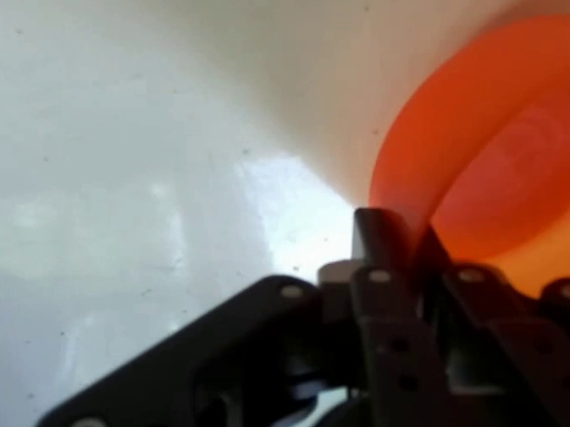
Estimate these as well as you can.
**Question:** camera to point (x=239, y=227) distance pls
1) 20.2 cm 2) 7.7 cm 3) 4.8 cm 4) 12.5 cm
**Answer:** 1

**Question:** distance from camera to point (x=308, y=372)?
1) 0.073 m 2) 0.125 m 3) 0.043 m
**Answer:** 2

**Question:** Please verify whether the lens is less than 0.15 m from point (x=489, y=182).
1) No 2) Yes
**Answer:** 1

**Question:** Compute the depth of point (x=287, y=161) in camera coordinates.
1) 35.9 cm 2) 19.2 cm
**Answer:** 2

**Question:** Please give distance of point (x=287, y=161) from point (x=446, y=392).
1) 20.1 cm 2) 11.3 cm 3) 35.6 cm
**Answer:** 2

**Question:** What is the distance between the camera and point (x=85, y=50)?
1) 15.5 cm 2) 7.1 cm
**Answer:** 1

